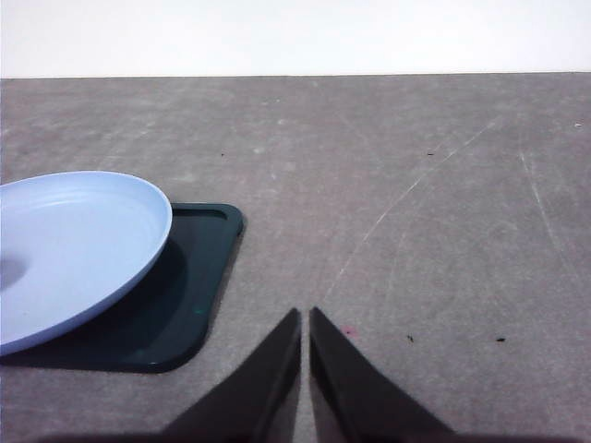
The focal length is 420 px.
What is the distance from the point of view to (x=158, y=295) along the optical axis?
0.916ft

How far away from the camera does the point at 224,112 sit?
0.563 metres

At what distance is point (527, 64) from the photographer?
0.662 meters

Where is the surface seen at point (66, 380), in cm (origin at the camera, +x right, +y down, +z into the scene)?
(-13.2, 8.9, 23.4)

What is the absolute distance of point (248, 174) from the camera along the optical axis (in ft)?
1.380

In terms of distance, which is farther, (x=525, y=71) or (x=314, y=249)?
(x=525, y=71)

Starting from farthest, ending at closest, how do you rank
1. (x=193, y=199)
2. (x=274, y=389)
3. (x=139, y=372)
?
1. (x=193, y=199)
2. (x=139, y=372)
3. (x=274, y=389)

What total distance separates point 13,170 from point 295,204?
1.009 feet

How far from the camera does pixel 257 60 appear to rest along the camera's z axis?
26.69 inches

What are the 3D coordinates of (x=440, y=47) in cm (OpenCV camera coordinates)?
(21.3, -27.0, 65.5)

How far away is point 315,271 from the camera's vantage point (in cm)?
30.1

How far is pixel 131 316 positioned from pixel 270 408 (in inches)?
8.68

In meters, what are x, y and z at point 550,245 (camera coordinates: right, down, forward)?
(0.188, 0.019, 0.320)

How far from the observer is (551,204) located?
36.4 centimetres

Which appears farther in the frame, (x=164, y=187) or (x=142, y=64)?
(x=142, y=64)

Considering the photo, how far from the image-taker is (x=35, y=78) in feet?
2.328

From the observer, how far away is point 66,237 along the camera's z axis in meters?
0.326

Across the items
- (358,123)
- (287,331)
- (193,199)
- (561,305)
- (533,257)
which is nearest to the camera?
(287,331)

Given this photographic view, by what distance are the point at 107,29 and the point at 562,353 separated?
73.0cm

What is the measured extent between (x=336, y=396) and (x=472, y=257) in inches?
10.37

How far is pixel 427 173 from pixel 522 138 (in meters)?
0.144

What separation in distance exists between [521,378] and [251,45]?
0.604 metres

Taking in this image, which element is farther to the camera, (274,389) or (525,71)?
(525,71)
